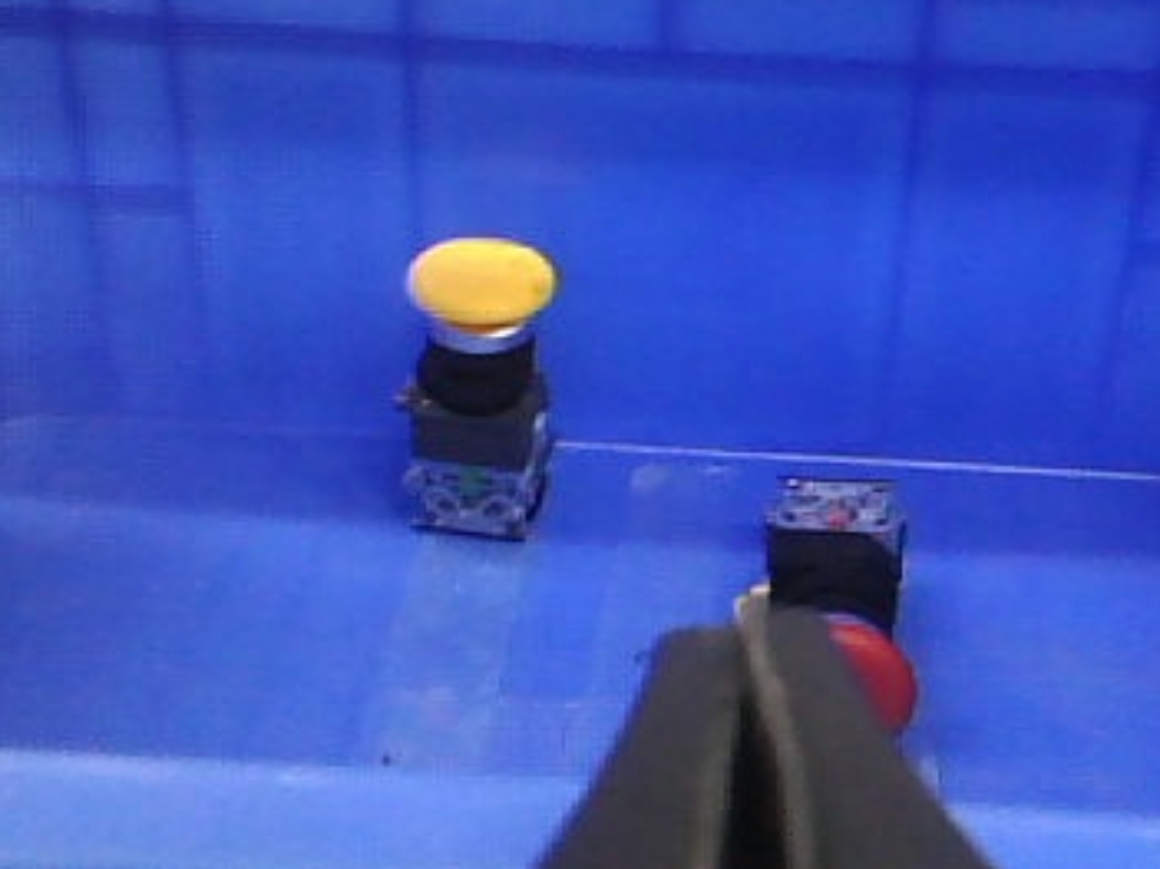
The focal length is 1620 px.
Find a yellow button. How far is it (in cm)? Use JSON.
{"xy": [470, 282], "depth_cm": 42.7}
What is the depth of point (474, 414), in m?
0.441
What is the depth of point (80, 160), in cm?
45.9
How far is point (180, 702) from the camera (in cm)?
39.7
